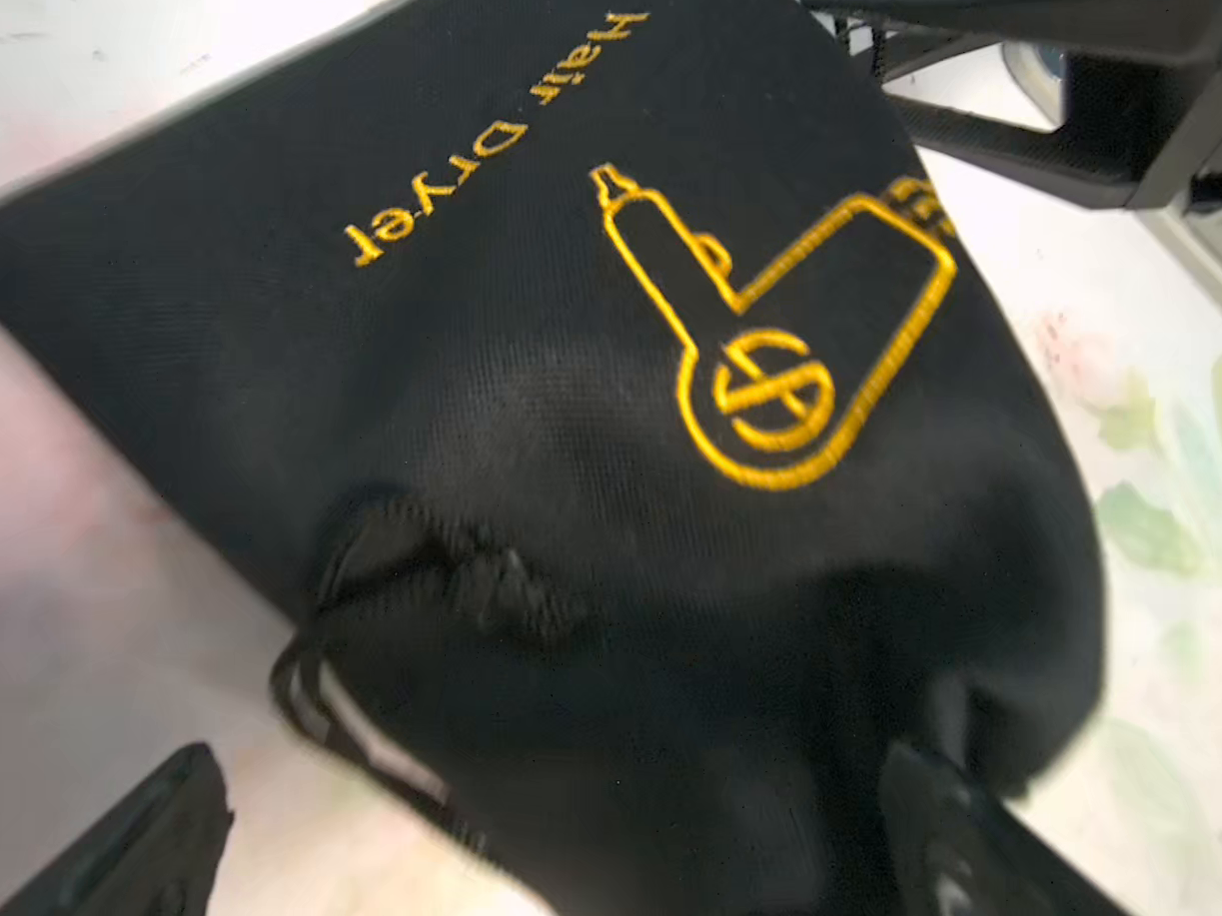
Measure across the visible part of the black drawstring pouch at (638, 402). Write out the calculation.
Actual size ~ 17.1 cm
Edges: (273, 685), (926, 181)
Size in pixels = sqrt((926 - 273)**2 + (685 - 181)**2) = 825 px
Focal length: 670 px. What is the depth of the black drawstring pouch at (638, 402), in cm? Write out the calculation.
Depth = focal length * actual size / size in pixels = 670 * 17.1 / 825 = 13.9 cm
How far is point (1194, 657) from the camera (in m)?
0.23
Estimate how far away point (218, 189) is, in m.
0.15
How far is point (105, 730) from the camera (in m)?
0.14
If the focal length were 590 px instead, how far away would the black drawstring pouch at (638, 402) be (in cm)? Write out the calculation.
Depth = focal length * actual size / size in pixels = 590 * 17.1 / 825 = 12.2 cm
